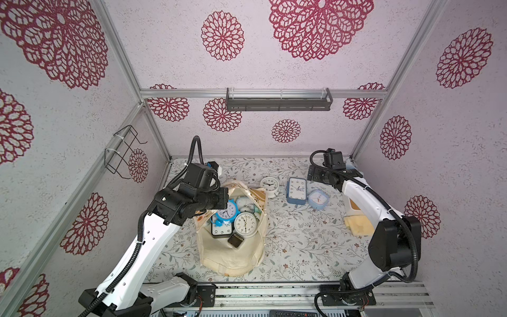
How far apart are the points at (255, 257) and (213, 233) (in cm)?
23.7
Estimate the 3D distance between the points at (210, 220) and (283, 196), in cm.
40.0
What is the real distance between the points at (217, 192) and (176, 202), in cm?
17.4
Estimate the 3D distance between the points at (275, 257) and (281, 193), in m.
0.333
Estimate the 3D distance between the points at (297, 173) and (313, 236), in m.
0.390
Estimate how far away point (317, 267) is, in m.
0.824
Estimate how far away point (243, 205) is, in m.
0.942
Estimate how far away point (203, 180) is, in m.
0.493
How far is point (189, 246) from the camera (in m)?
0.882
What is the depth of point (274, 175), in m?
1.147
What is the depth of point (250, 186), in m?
1.097
